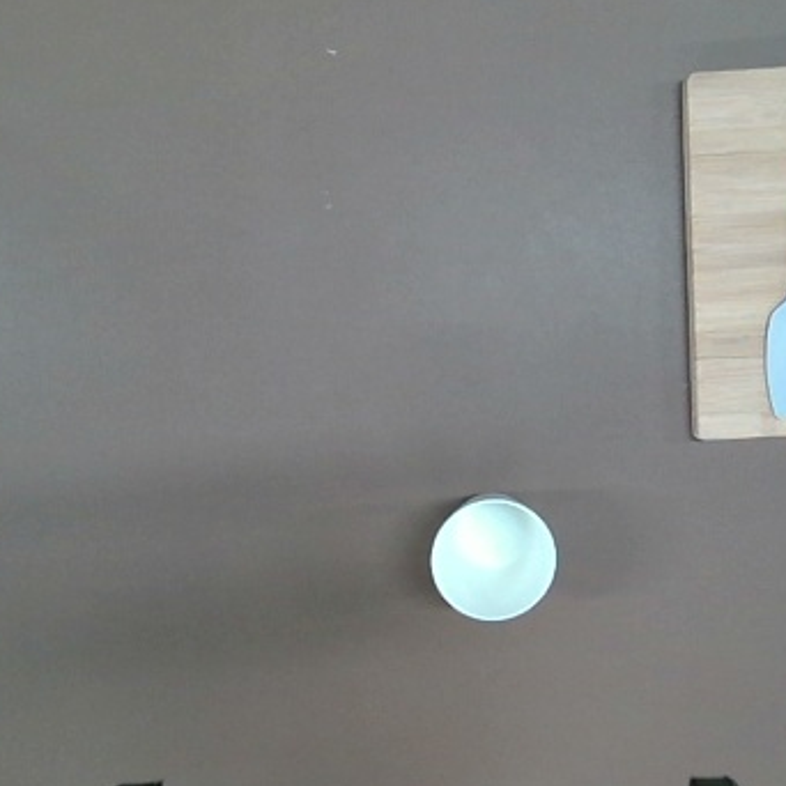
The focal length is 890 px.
narrower than 5 inches, the white cup at column 492, row 559?
A) Yes B) No
-> A
Let me know the depth of the white cup at column 492, row 559.
A) 23.8 inches B) 11.9 inches
-> A
